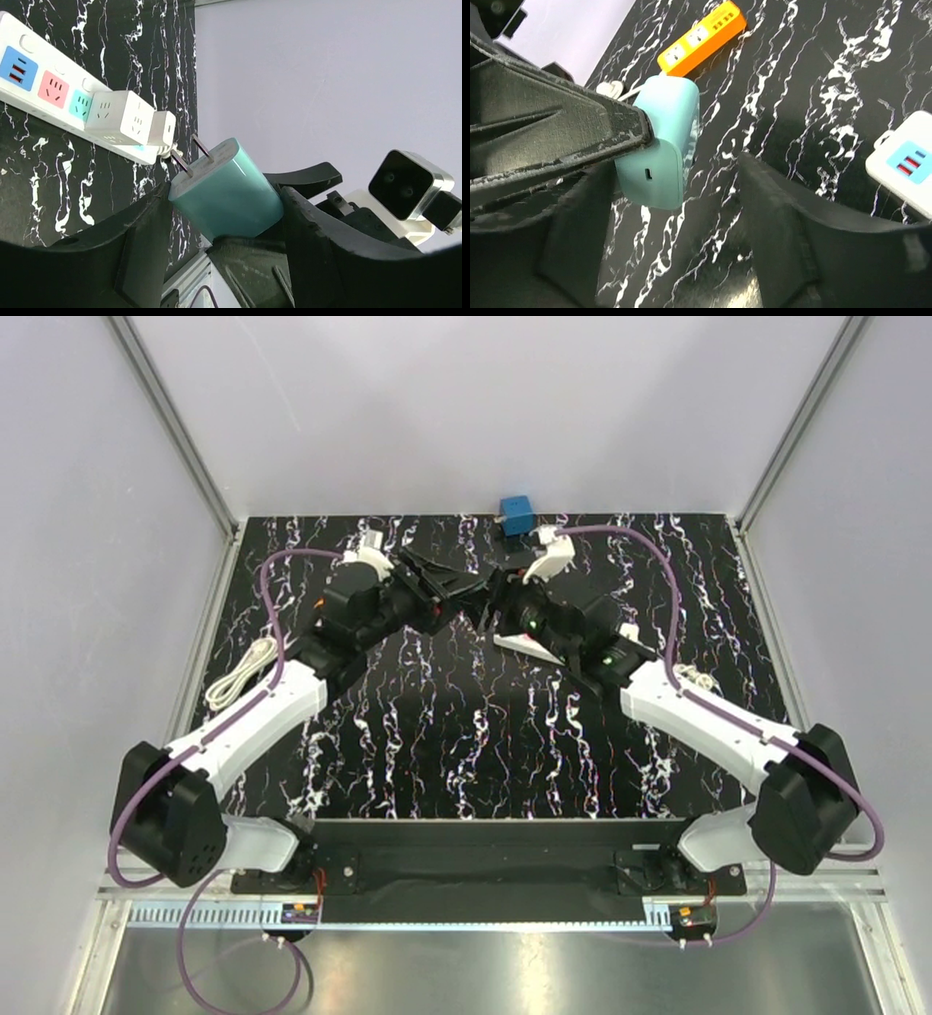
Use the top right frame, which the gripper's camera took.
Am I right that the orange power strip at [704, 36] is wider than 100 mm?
Nope
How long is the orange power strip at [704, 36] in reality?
Roughly 16.1 cm
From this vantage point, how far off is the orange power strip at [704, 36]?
Roughly 51.8 cm
